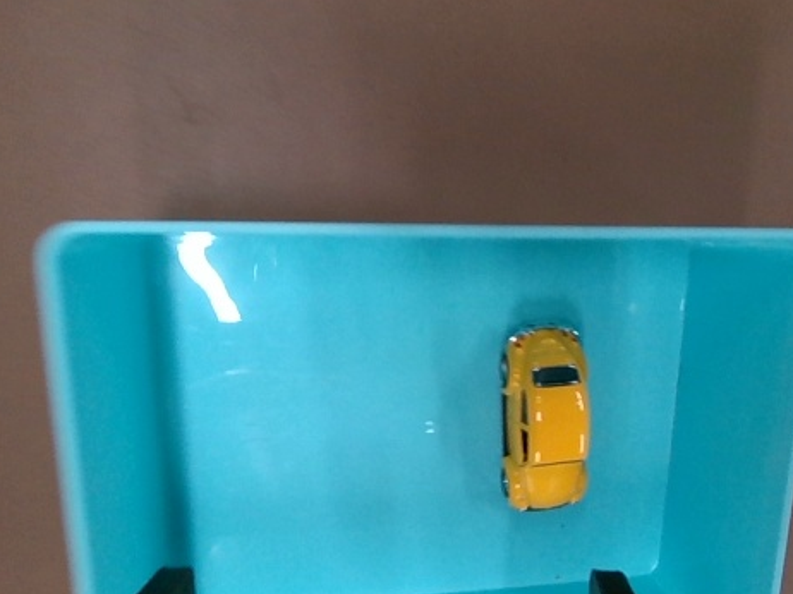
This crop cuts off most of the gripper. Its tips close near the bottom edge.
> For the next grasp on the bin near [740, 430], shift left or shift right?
right
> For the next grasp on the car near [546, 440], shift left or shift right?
right
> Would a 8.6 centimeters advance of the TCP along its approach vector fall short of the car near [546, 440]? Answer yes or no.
yes
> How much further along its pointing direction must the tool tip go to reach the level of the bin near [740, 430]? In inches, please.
7.0
